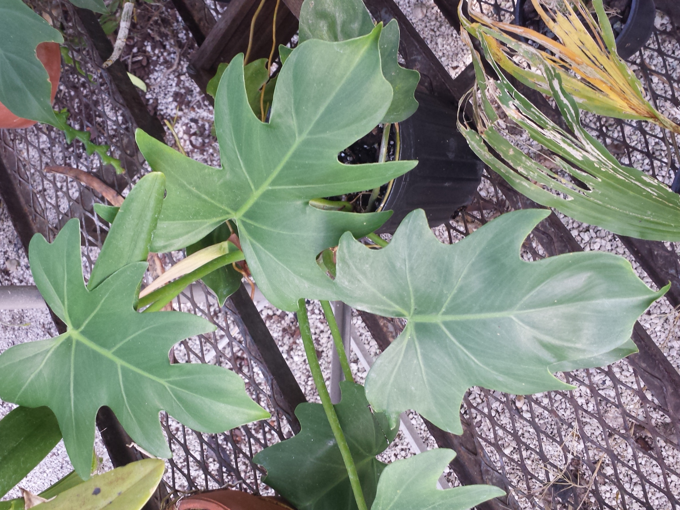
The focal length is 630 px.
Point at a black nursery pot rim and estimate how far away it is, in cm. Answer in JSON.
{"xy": [679, 190], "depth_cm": 63.1}
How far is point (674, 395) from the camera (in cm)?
61.4
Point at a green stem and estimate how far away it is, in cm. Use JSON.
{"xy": [184, 282], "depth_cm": 46.7}
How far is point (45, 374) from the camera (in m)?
0.44
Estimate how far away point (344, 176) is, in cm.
37.6
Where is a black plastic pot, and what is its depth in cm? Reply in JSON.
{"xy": [433, 168], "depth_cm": 55.0}
